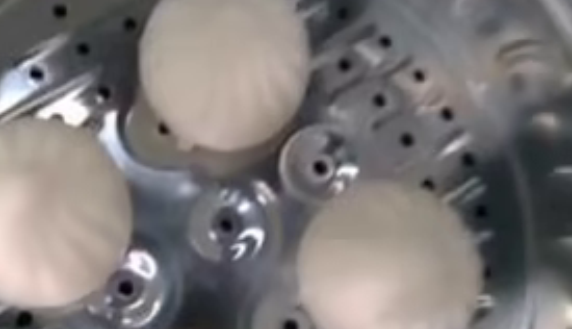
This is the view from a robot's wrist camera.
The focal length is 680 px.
<question>Where along the depth axis is the point at column 113, row 7, counting from the camera in centimeters?</question>
<answer>31.8</answer>
<question>what is distance of the baozi seen at column 223, row 59 to the camera
I need it in centimeters.</question>
<answer>28.5</answer>
<question>How far from the camera would you say the point at column 240, row 107 is in centimeters?</question>
<answer>28.9</answer>
<question>Give the depth of the point at column 458, row 40 relative to the camera. I need it in centimeters.</question>
<answer>32.2</answer>
<question>What's the depth of the point at column 518, row 186 in this frame in centimeters?</question>
<answer>31.0</answer>
<question>Estimate how far from the lens the point at column 356, row 113 is. I need it in centimeters.</question>
<answer>32.4</answer>
